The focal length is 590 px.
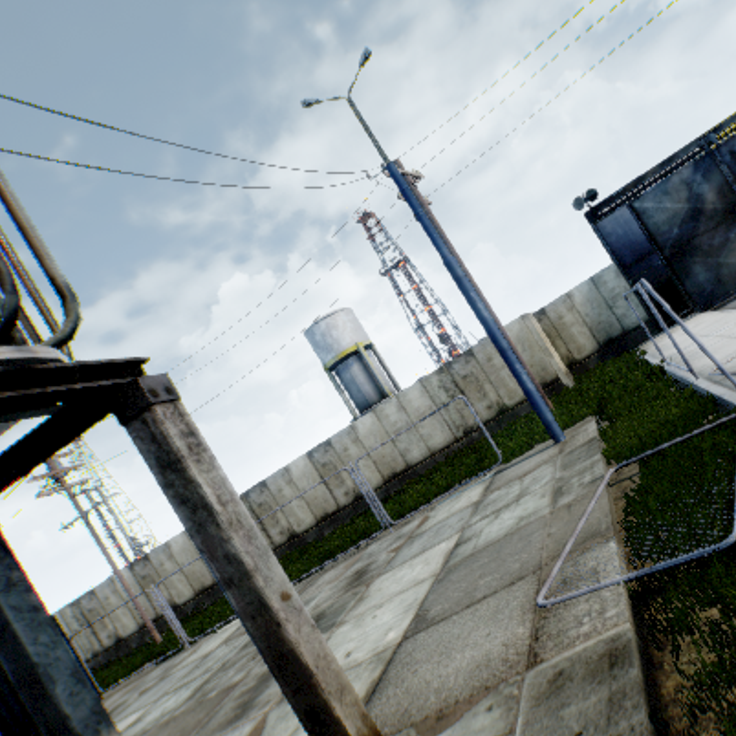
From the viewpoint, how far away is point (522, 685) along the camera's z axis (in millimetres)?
4261

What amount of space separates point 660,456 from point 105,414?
6.50 metres

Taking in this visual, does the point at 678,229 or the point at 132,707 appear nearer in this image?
the point at 132,707

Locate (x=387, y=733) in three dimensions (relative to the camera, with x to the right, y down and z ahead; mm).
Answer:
(187, 3129, 4956)

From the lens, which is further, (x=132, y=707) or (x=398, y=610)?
(x=132, y=707)

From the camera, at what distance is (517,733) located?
12.3 feet

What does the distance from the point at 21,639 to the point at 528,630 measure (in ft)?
13.8

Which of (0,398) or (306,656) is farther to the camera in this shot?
(306,656)

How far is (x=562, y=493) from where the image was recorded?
875cm

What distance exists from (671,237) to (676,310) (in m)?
3.09

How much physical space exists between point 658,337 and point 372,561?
51.0 feet

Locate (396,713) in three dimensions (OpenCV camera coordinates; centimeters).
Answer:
(28, 311, 521)

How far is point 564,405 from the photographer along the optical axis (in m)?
16.8

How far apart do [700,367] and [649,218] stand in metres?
14.4

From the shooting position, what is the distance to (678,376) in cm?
1216

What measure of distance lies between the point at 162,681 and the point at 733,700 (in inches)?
607

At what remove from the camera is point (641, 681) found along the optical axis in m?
3.47

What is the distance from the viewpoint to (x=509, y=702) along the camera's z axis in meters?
4.16

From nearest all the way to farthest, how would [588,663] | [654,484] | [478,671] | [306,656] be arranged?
1. [588,663]
2. [306,656]
3. [478,671]
4. [654,484]

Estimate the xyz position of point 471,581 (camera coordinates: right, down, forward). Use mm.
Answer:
(1377, 2793, 7455)

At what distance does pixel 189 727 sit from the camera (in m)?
9.31

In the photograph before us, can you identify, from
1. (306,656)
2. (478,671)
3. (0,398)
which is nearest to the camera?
(0,398)

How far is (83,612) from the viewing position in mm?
30849
